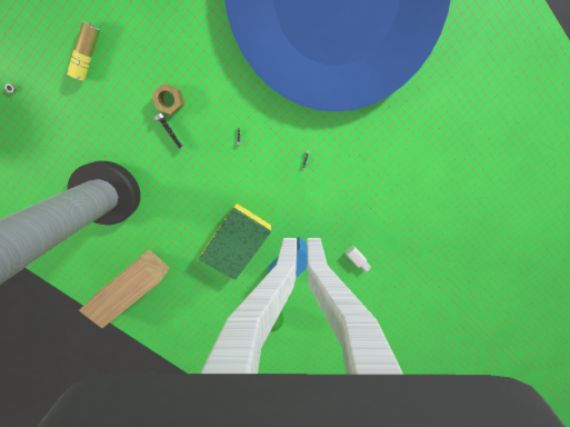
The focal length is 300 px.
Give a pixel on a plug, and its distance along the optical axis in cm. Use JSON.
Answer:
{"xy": [358, 258], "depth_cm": 47.1}

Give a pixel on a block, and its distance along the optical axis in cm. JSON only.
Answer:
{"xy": [125, 289], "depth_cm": 46.4}

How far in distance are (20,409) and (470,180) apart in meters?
2.23

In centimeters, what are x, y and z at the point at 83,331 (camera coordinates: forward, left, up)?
(146.1, 90.3, -53.1)

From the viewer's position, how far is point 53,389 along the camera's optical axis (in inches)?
62.45

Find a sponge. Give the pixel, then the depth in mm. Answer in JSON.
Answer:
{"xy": [236, 241], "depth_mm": 450}

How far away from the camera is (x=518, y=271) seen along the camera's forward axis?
491mm

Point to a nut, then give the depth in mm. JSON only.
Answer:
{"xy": [160, 101], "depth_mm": 395}

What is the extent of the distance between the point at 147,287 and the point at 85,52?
316 mm

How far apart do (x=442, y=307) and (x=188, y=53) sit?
21.82 inches

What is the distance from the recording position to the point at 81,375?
1.55 m

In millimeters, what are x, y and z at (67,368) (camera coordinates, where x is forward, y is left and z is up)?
(1538, 1022, -728)

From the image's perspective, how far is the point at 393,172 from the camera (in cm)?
43.5

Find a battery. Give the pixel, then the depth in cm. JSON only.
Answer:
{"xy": [83, 51], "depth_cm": 37.1}

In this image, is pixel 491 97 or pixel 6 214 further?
pixel 6 214

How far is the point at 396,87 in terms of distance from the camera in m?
0.37

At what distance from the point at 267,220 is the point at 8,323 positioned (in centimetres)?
161.5

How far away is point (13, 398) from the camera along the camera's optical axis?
5.273 ft

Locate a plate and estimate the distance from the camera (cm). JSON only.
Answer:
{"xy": [337, 11], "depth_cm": 36.0}

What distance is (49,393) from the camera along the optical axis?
5.230ft

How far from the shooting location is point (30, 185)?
1.475ft
